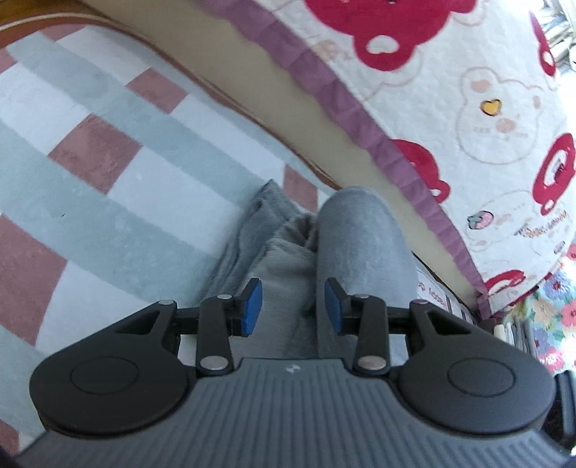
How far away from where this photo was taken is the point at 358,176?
0.474 m

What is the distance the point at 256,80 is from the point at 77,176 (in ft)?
0.945

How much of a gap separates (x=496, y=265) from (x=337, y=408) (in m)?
0.890

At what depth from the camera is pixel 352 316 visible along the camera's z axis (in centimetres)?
10.0

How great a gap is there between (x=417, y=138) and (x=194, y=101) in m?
0.352

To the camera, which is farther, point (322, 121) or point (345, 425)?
point (322, 121)

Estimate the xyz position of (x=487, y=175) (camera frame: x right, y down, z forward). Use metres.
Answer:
(0.411, -0.104, 0.442)

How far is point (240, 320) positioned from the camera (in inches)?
3.92

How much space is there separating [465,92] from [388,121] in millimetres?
150

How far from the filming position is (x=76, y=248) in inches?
5.47

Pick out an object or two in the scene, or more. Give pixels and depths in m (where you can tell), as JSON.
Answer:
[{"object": "grey garment", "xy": [360, 245]}, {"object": "checked rug", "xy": [108, 151], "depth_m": 0.187}, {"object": "bear-print quilt", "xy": [468, 90], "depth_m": 0.325}]

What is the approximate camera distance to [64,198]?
14.4cm

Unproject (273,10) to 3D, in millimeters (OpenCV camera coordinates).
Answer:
(-22, -284, 270)

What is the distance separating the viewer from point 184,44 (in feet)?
1.001

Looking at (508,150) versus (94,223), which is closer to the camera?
(94,223)

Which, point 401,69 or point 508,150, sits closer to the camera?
point 401,69

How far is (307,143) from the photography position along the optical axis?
1.413 ft

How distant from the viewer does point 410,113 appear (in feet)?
1.212
